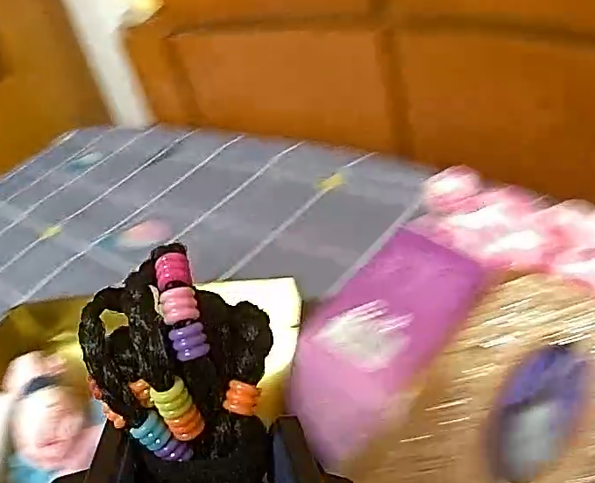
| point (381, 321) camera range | 27.2cm. |
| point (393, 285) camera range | 28.9cm. |
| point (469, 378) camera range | 22.2cm. |
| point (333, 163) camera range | 62.5cm. |
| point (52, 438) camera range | 30.5cm. |
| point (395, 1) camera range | 50.8cm. |
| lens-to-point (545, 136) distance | 48.3cm. |
